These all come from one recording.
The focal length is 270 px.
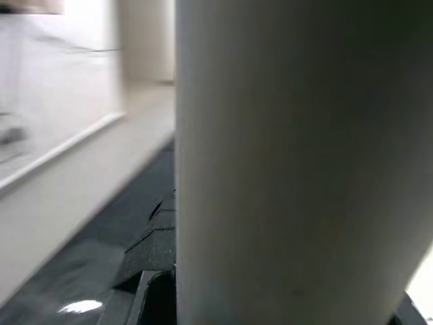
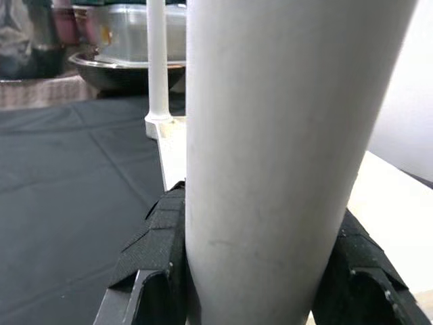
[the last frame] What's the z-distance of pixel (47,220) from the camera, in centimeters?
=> 30.4 centimetres
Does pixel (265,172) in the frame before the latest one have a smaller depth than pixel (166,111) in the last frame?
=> yes
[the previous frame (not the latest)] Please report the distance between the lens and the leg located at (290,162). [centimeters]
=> 4.7 centimetres
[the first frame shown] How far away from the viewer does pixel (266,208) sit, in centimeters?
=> 5.1 centimetres
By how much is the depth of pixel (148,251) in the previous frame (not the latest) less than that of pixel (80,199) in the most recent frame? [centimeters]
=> 27.5 centimetres
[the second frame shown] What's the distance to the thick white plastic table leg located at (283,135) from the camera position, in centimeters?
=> 5.3 centimetres
